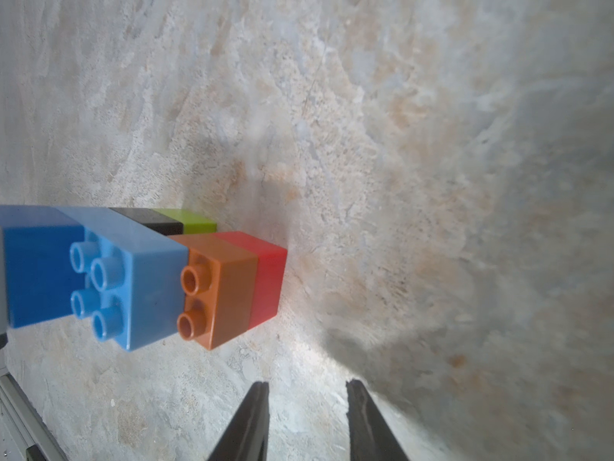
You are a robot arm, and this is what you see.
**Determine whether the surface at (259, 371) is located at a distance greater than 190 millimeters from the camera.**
No.

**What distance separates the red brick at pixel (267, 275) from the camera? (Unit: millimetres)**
113 millimeters.

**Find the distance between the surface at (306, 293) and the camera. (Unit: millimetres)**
117 millimeters.

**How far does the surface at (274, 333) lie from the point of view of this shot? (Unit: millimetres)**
127 millimeters.

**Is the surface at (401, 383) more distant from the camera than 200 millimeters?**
No.

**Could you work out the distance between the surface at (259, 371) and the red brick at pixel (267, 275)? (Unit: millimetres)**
56 millimeters.

